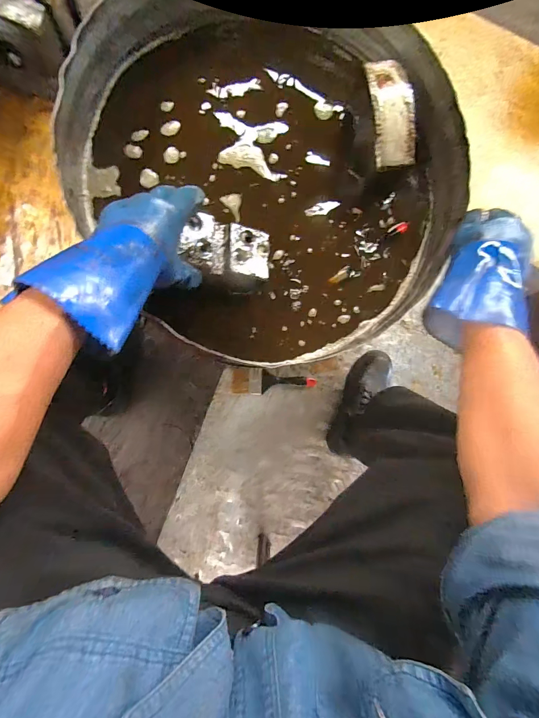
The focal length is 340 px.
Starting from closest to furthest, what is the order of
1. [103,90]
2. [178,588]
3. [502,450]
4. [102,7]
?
[178,588] < [502,450] < [102,7] < [103,90]

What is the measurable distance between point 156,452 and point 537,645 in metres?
0.729

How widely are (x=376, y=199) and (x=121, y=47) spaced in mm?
446

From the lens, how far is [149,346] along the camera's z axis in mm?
776

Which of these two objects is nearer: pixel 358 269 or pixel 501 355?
pixel 501 355

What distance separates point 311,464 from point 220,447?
23.6 cm

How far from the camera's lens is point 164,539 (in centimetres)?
77.4

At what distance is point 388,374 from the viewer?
828mm

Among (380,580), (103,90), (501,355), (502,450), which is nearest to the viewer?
(502,450)

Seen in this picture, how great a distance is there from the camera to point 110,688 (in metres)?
0.184

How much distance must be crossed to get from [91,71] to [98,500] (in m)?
0.565

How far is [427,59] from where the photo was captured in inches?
21.20

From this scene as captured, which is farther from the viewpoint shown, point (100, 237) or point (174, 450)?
point (174, 450)

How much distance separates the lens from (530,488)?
0.266m

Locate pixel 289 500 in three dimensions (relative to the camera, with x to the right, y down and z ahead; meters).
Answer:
(0.049, 0.355, 0.844)

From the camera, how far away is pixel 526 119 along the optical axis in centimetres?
103.9

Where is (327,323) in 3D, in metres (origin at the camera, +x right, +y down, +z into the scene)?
(0.096, -0.058, 0.554)

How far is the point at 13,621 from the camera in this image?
0.670 ft

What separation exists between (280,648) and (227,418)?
0.575 m

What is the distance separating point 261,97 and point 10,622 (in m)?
0.704

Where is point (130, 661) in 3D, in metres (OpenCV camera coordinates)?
(-0.083, 0.180, 0.201)

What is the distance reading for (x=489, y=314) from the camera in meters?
0.348

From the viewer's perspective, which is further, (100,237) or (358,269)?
(358,269)
